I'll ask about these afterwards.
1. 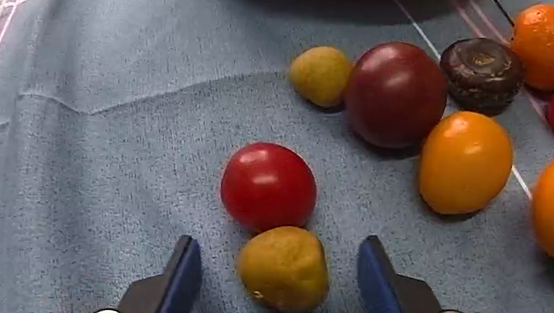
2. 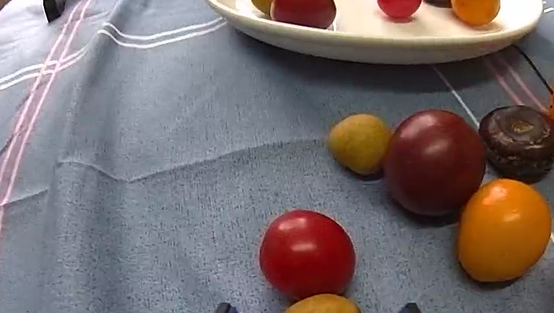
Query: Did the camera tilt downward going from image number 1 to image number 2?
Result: no
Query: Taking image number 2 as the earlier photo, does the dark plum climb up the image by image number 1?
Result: yes
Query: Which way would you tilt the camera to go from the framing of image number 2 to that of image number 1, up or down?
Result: down
